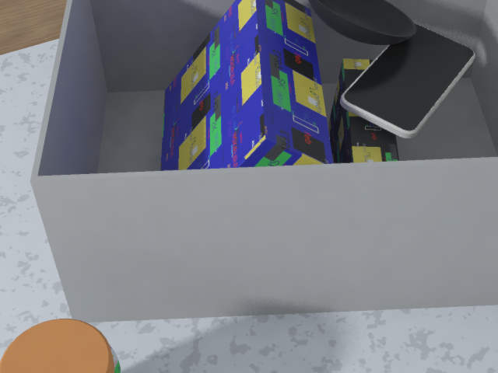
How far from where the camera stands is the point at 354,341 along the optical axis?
67.9 cm

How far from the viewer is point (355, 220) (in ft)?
2.024

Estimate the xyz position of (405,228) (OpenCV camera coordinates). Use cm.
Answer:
(11.6, 3.2, 62.6)

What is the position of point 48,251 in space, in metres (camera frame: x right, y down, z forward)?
(-0.180, 0.058, 0.753)

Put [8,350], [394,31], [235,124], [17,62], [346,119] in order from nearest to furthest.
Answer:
[8,350] → [235,124] → [346,119] → [394,31] → [17,62]

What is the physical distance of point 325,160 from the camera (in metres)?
0.633

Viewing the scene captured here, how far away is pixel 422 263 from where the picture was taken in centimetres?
65.7

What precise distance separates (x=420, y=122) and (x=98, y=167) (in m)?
0.321

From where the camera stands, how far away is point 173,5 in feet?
2.704

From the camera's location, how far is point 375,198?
601mm

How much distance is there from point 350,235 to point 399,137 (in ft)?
0.788

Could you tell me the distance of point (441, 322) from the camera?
27.17 inches

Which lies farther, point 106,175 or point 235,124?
point 235,124

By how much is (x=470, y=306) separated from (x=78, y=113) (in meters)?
0.374

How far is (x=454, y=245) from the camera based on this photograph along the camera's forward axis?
25.29 inches

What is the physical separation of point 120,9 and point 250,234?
1.043 ft

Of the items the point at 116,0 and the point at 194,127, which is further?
the point at 116,0

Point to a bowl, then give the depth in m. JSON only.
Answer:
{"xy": [366, 16], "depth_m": 0.784}
